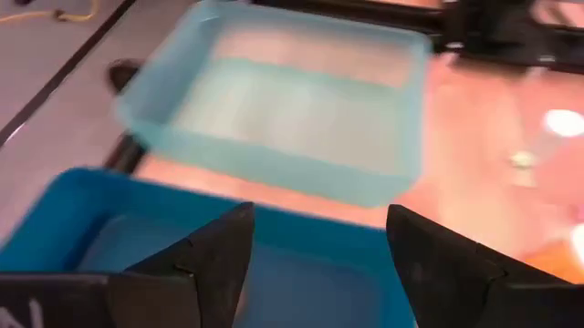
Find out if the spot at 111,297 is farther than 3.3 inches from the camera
Nope
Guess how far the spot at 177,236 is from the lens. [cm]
25.0 centimeters
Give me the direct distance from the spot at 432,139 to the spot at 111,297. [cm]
33.0 centimeters
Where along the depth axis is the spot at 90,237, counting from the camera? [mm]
241 millimeters
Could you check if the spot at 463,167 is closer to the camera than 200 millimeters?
Nope
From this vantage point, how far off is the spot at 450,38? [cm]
37.8 centimeters
